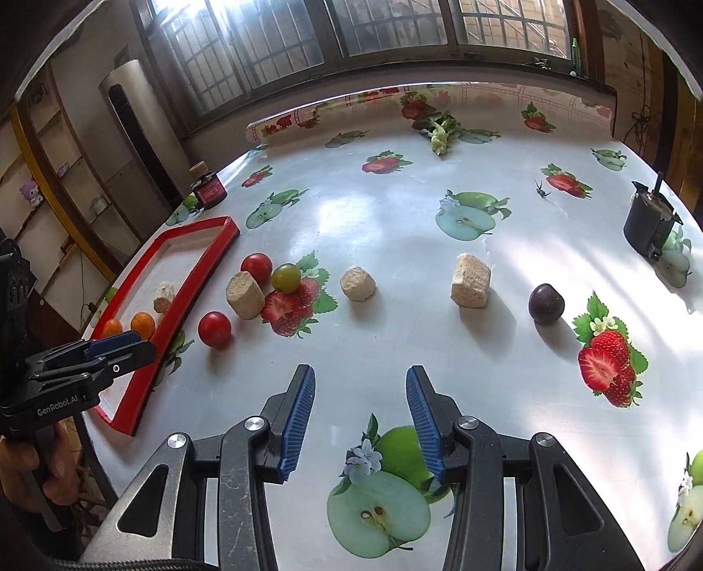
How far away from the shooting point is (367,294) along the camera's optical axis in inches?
8.37

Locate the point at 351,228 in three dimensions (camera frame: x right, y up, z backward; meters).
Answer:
(-0.008, 0.079, -0.281)

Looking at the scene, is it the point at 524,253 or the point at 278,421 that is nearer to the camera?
the point at 278,421

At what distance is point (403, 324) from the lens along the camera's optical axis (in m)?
0.195

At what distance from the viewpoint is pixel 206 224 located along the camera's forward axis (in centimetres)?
34.4

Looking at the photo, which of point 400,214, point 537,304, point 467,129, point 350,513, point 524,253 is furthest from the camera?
point 467,129

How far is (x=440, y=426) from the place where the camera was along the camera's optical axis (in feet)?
0.253

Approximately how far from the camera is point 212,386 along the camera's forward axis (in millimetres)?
199

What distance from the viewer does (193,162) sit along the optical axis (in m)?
1.679

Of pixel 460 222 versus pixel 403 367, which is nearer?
pixel 403 367

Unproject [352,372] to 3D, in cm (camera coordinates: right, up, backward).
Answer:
(-0.4, -4.8, -18.1)

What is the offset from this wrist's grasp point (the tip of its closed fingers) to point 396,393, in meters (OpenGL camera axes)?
(0.023, -0.022, -0.036)

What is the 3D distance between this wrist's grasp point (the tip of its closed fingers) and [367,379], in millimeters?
49

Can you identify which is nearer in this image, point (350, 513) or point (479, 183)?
point (350, 513)

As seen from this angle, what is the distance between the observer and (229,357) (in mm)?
215

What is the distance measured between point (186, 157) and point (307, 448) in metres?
2.251

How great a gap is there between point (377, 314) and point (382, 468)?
4.40 inches

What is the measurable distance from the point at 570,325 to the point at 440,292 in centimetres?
10.8

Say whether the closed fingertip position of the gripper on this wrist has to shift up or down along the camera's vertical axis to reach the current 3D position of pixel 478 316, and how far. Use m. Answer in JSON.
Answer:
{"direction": "up", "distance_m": 0.026}

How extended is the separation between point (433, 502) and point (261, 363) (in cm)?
16.0

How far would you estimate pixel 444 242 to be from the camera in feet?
0.773

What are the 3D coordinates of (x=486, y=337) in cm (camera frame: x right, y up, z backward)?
(8.8, -2.5, -17.1)

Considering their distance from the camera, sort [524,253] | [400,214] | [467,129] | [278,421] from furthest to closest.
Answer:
[467,129]
[400,214]
[524,253]
[278,421]

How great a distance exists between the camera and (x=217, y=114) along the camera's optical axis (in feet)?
4.699

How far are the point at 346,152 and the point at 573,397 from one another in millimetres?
482

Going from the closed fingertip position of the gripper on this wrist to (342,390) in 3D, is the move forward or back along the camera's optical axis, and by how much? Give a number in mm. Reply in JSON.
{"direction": "forward", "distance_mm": 45}

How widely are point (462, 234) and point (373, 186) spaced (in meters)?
0.147
